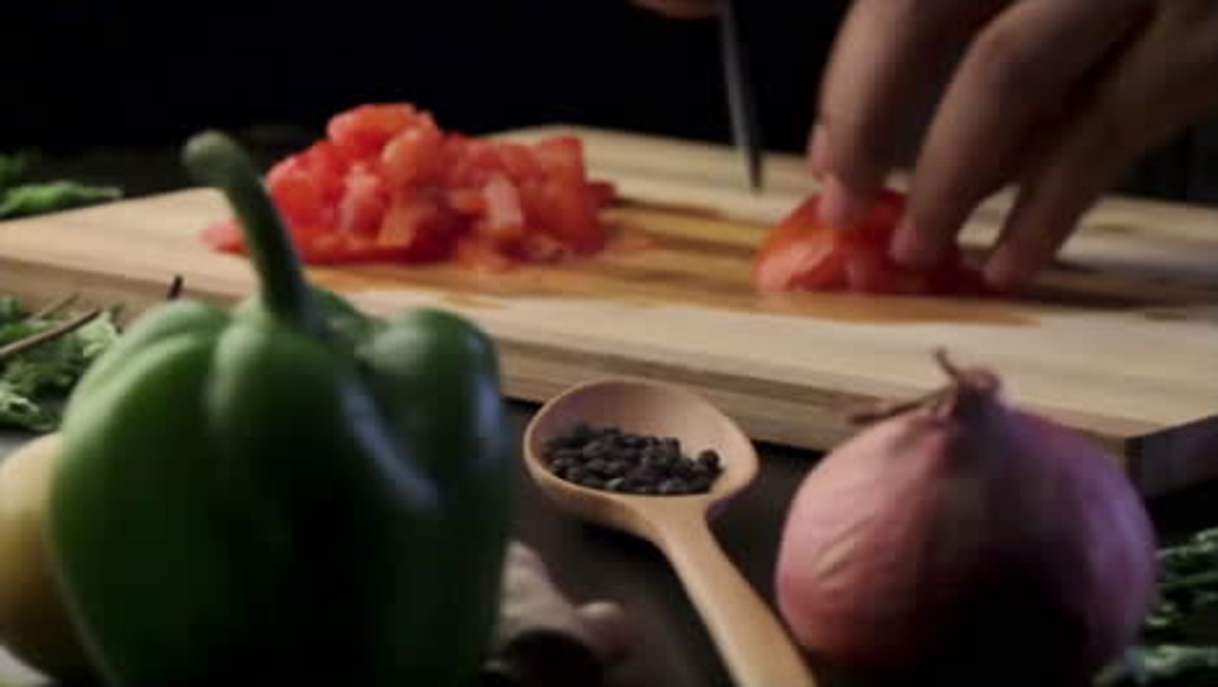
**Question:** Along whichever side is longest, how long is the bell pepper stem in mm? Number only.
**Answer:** 38

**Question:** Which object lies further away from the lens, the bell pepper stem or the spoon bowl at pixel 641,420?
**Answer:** spoon bowl

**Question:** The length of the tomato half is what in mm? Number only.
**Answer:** 59

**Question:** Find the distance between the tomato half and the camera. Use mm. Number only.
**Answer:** 933

